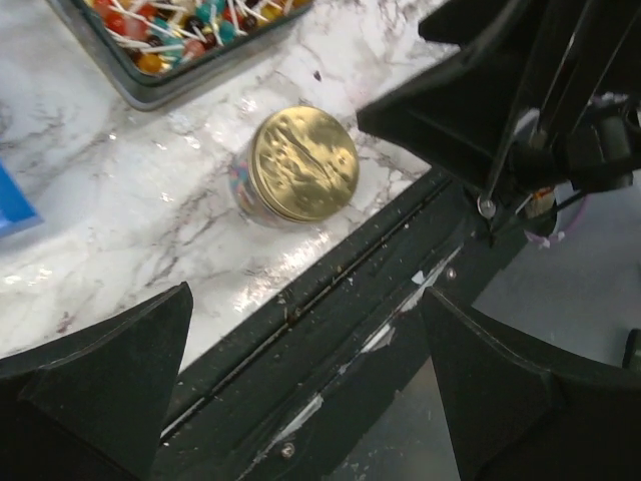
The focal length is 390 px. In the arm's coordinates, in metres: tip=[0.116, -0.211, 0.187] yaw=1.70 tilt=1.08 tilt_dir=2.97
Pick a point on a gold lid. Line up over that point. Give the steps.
Gold lid: pixel (302, 163)
Spot straight below the gripper: (205, 296)
Offset right in the picture ≈ 0.050 m
Offset up in the picture ≈ 0.092 m
Picture right, in the arm's axes = (cos(yaw), sin(yaw)) = (cos(1.70), sin(1.70)) = (-0.129, 0.992)
Picture up, in the arm's axes = (-sin(yaw), cos(yaw)) = (-0.992, -0.129)
Move = offset right * picture right + offset up * picture up = 0.050 * (-0.129, 0.992) + 0.092 * (-0.992, -0.129) = (-0.098, 0.038) m
Target = tip + move = (0.116, -0.211) + (-0.098, 0.038) = (0.018, -0.173) m
Length of the move = sqrt((-0.098)^2 + 0.038^2) = 0.105 m
Already lined up (within 0.02 m)? 0.105 >= 0.02, so no
